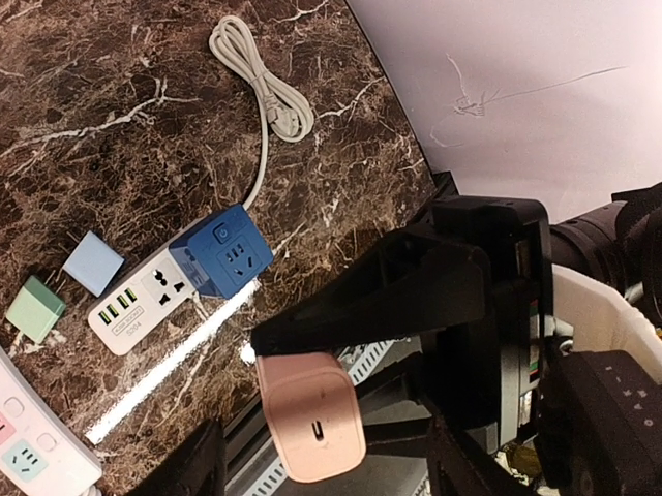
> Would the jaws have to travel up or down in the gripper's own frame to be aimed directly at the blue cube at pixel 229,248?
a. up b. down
b. down
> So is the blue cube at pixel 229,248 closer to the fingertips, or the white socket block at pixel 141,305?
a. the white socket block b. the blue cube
b. the blue cube
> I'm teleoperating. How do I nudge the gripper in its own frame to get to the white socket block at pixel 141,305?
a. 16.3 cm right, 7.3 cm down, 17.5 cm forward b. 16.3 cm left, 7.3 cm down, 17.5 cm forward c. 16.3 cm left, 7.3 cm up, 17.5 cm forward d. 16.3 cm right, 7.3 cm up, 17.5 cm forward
b. 16.3 cm left, 7.3 cm down, 17.5 cm forward
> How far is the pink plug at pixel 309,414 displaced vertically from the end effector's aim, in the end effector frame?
0.4 cm up.
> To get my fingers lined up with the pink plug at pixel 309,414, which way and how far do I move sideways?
0.6 cm left.
